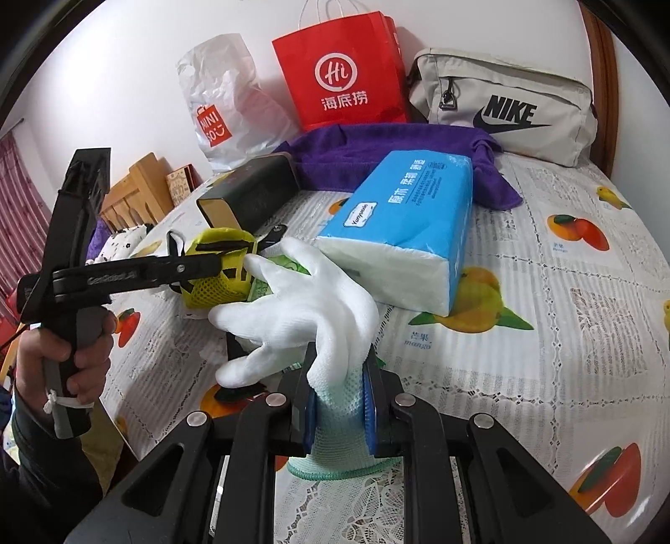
Question: Work out how far point x=414, y=87 is from the camera's viewpoint.
Answer: Approx. 0.38 meters

Question: Kindly provide the distance between point x=414, y=87 and point x=443, y=173.
Answer: Approx. 0.36 meters

Question: depth of point x=392, y=365
Answer: Approx. 0.15 meters

Question: Estimate how far from the lens point x=553, y=221 is.
Answer: Approx. 0.20 meters

